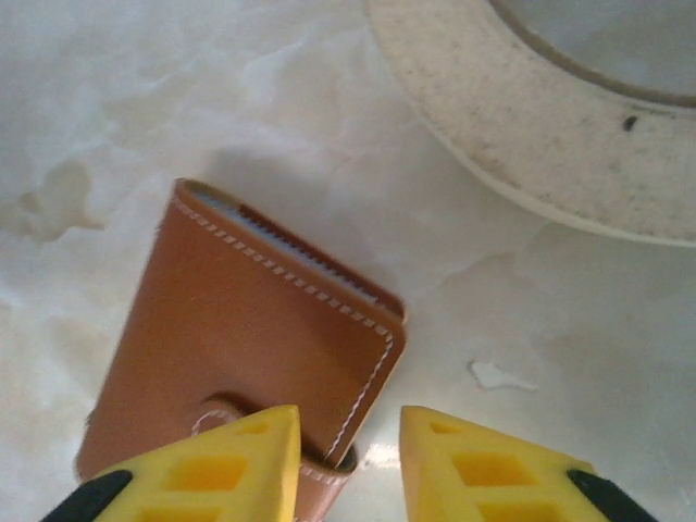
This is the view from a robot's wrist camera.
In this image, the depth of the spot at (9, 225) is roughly 0.17 m.
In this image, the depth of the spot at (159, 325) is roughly 0.12 m.
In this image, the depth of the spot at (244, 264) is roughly 0.10 m.
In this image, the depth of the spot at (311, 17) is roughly 0.12 m.
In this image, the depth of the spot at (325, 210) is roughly 0.12 m.
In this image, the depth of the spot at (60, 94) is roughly 0.15 m.
